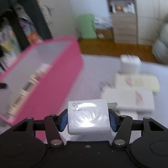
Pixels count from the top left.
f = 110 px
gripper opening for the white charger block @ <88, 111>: 1.9 inches
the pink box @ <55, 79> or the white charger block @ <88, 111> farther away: the pink box
